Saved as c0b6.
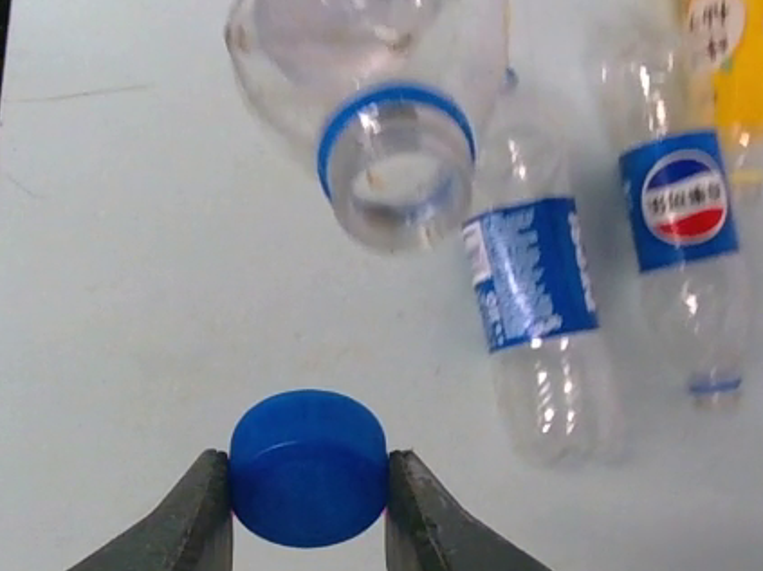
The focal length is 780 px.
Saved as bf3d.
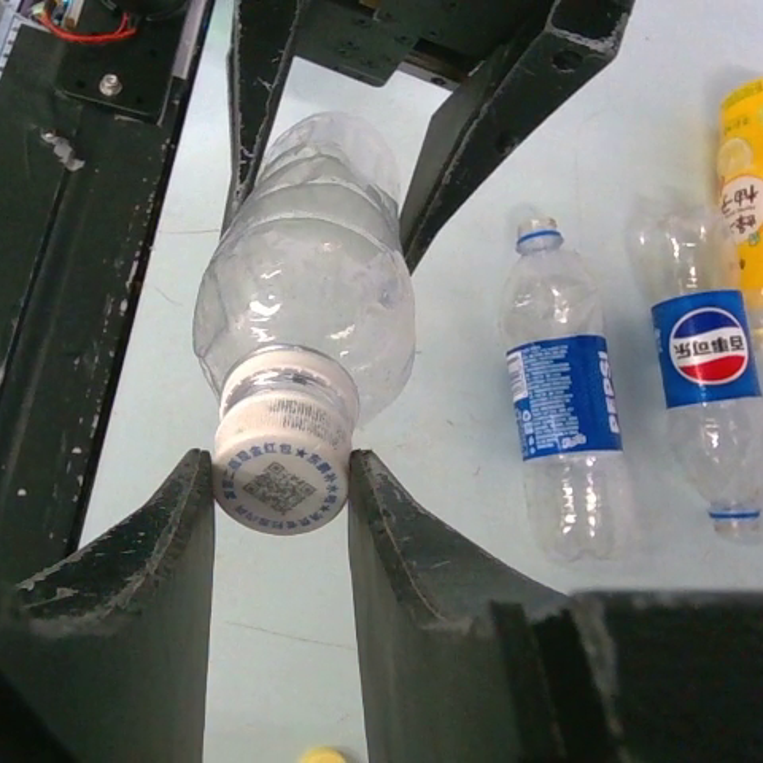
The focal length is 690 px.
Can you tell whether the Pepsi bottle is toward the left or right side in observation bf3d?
right
